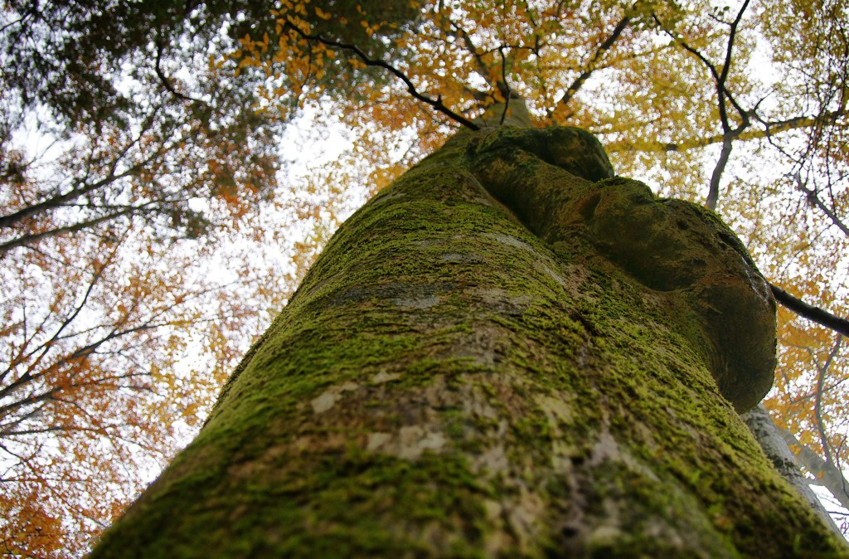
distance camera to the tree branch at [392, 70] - 338 centimetres
